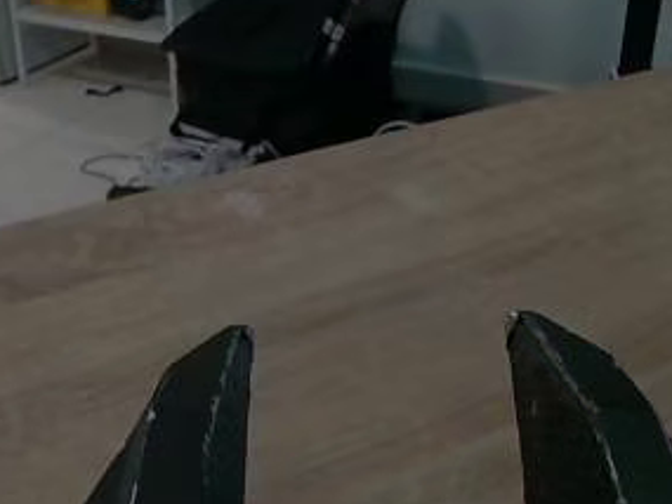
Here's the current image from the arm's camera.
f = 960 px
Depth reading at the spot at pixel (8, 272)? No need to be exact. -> 48 cm
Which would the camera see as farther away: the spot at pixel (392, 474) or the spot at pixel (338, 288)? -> The spot at pixel (338, 288)
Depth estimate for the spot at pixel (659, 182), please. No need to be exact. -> 55 cm
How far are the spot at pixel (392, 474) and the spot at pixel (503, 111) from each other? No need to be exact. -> 33 cm
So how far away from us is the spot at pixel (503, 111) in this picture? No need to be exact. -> 62 cm
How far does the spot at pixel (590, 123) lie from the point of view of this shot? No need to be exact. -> 61 cm
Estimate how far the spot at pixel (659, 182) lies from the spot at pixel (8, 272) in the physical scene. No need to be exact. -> 36 cm
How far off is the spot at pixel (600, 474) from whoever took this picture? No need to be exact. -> 8 cm
